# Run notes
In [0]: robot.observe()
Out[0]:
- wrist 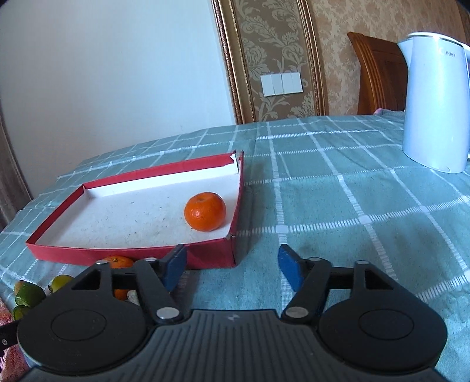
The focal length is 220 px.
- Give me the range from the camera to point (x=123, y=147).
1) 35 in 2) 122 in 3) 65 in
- 1
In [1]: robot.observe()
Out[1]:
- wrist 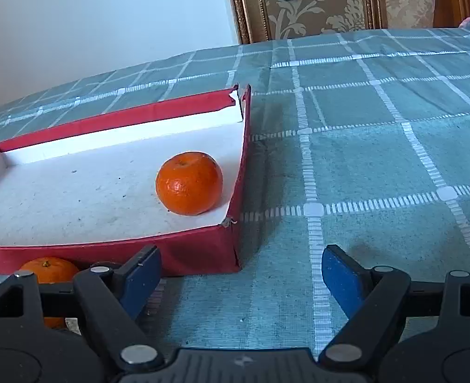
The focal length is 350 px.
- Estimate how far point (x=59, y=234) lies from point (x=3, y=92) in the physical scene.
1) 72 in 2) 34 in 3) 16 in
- 2
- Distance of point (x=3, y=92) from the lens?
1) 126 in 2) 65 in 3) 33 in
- 3
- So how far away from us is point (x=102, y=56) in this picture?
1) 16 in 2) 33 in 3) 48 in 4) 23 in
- 2
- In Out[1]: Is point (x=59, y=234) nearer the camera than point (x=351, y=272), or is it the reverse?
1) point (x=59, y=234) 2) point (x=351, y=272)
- 2
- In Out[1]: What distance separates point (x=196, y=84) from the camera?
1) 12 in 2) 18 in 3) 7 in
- 2
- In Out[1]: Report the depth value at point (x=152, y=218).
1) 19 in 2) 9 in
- 2
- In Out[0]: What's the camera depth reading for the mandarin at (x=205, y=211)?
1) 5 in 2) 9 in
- 2
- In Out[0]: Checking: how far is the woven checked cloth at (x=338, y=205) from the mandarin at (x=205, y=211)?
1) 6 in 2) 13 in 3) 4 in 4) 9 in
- 1
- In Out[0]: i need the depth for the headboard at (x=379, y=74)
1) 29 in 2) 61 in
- 1
